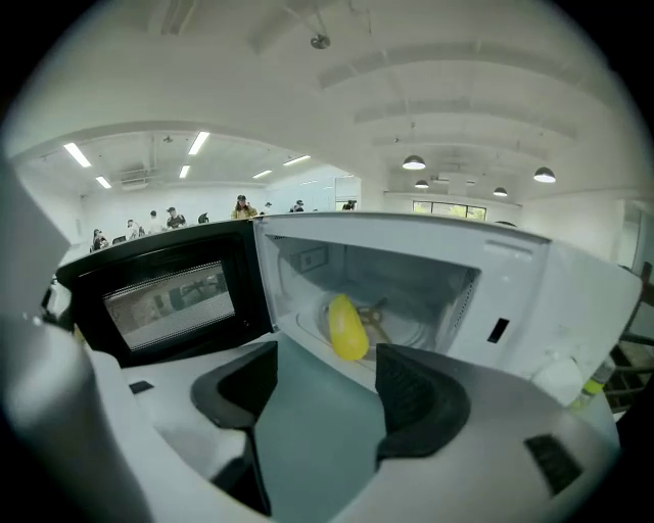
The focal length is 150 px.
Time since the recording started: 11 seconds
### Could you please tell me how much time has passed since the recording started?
11 seconds have passed since the recording started.

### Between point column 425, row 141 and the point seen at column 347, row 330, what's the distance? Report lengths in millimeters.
The distance from point column 425, row 141 to the point seen at column 347, row 330 is 4846 millimeters.

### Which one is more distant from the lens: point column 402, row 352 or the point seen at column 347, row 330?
As for point column 402, row 352 and the point seen at column 347, row 330, the farther away is the point seen at column 347, row 330.

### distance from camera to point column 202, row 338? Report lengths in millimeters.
The camera is separated from point column 202, row 338 by 218 millimeters.

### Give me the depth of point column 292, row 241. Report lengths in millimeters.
In this image, the depth of point column 292, row 241 is roughly 306 millimeters.

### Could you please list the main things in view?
Microwave, yellow object, gripper, people, ceiling lights

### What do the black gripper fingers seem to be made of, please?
They seem to be made of black plastic or rubber.

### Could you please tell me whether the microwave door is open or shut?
Open

